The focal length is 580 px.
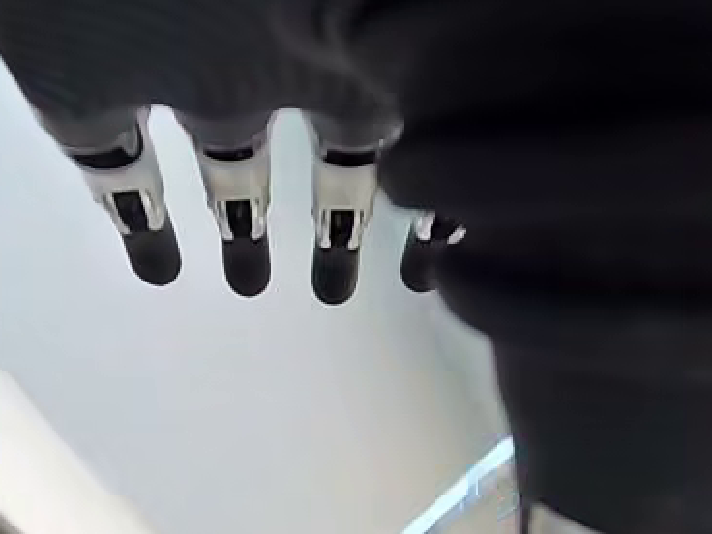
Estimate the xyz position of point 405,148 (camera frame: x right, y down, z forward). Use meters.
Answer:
(0.005, -0.013, 0.067)

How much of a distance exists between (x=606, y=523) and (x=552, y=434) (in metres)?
0.01

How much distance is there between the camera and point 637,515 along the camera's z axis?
0.06 m

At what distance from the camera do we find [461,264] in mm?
68

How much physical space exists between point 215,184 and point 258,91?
7.6cm

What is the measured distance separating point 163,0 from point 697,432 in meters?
0.07

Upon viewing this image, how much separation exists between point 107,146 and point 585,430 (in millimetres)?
101

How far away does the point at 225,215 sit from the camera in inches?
6.35

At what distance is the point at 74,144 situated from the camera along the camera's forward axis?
111 mm

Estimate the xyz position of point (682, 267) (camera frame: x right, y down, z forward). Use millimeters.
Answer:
(27, 0, 51)

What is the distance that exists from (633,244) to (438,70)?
0.91 inches

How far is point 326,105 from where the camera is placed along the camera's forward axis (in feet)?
0.27

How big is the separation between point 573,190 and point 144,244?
13.0 cm

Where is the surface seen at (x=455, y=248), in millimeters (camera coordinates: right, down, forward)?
(12, -2, 70)

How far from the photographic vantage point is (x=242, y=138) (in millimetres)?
95

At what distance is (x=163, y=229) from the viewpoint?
158 mm

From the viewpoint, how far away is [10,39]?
0.253 feet

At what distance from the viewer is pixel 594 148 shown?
5.0 centimetres
